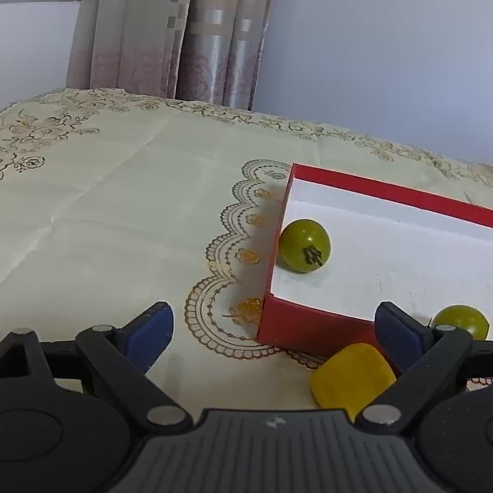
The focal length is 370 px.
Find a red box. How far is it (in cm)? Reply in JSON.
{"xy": [492, 255], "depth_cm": 31.7}
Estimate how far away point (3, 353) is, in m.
0.071
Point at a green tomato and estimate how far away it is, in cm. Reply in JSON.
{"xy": [303, 243], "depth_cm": 23.0}
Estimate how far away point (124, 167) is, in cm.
33.7
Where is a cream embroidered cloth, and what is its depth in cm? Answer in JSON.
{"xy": [77, 210], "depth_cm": 25.6}
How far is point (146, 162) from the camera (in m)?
0.356
